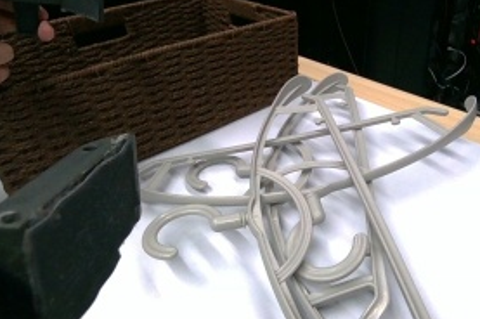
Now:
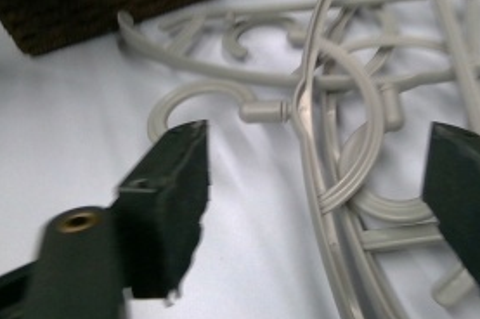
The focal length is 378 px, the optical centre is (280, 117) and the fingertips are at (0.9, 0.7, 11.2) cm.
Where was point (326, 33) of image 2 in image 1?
[264, 164]
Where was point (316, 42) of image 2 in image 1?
[258, 170]
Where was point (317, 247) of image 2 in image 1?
[279, 308]
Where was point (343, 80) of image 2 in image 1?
[281, 195]
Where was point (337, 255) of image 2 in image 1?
[293, 308]
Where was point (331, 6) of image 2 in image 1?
[265, 145]
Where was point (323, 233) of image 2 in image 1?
[282, 295]
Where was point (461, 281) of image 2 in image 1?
[375, 312]
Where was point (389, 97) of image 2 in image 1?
[312, 201]
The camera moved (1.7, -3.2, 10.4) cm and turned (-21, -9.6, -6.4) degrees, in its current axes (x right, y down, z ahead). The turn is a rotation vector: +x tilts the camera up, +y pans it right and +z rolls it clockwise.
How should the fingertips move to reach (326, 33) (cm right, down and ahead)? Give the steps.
In image 1: (264, 164)
Lens distortion: small
With the camera's turn undone = (264, 164) rotated by (21, 9.6, 6.4) degrees = (331, 25)
Disparity in y = 25 - 33 = -8 px, too small to triangulate
Depth by eye ≈ 30.6 cm
Right of the camera = (x - centre x) · depth / focal length = (326 - 280) · 30.6 / 378 = 3.7 cm
Down from the camera = (y - centre y) · depth / focal length = (33 - 117) · 30.6 / 378 = -6.8 cm
From the fingertips = (right, down, depth) - fingertips = (3.7, -6.8, 30.6) - (0.9, 0.7, 11.2) = (2.8, -7.5, 19.4) cm
Between the fingers? no
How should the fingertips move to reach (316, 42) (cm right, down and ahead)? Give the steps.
In image 1: (258, 170)
Lens distortion: small
With the camera's turn undone = (258, 170) rotated by (21, 9.6, 6.4) degrees = (324, 30)
Disparity in y = 30 - 42 = -12 px
Pixels from centre = 30 - 117 = -87 px
Depth = (focal length · move down - pixels from centre · move ahead) / disparity = (378 · (-3.2) - (-87) · 10.4) / (-12) = (-1209.6 - (-904.8)) / (-12) = -304.8 / (-12) = 25.4 cm
Right of the camera = (x - centre x) · depth / focal length = (316 - 280) · 25.4 / 378 = 2.4 cm
Down from the camera = (y - centre y) · depth / focal length = (42 - 117) · 25.4 / 378 = -5.0 cm
From the fingertips = (right, down, depth) - fingertips = (2.4, -5.0, 25.4) - (0.9, 0.7, 11.2) = (1.5, -5.7, 14.2) cm
Between the fingers? no
